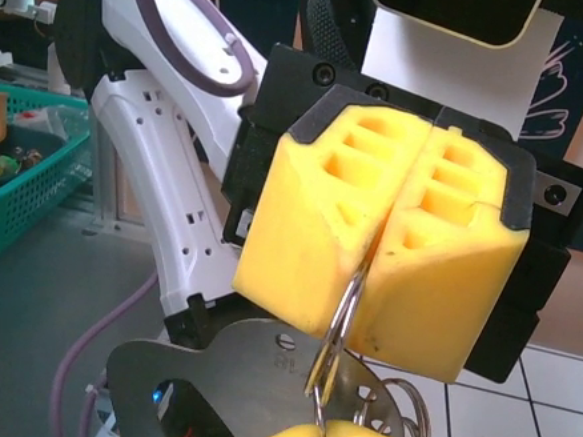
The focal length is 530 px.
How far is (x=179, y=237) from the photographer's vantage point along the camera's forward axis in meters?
0.411

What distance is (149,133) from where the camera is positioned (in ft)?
1.381

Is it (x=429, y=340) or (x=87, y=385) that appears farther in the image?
(x=87, y=385)

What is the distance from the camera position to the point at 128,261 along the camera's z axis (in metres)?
0.692

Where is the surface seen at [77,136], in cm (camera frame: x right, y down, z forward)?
(-29.8, -11.3, 75.5)

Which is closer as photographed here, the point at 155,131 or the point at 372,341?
the point at 372,341

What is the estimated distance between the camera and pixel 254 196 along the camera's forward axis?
0.169 metres

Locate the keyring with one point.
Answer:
(422, 417)

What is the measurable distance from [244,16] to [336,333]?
61.8 centimetres

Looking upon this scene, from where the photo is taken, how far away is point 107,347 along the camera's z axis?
0.559m

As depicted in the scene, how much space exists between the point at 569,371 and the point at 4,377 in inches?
25.22

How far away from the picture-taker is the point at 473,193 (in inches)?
4.26

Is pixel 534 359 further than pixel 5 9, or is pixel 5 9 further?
pixel 5 9

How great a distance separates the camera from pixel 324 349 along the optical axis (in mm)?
81

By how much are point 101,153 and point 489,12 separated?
0.672 m

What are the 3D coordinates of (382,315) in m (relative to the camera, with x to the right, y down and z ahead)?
(0.014, 0.015, 0.081)

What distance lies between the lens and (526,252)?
147mm

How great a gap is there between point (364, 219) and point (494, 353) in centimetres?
8.7
